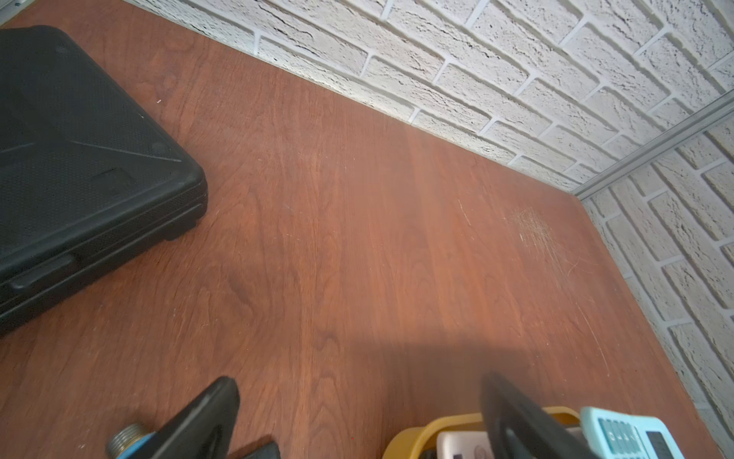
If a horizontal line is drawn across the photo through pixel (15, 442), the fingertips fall above it.
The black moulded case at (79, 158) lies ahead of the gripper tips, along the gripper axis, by 12 cm.
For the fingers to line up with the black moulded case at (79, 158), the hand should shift 20 cm to the left.
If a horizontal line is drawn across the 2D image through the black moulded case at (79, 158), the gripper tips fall below it.
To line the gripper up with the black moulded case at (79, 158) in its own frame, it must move 5 cm up.
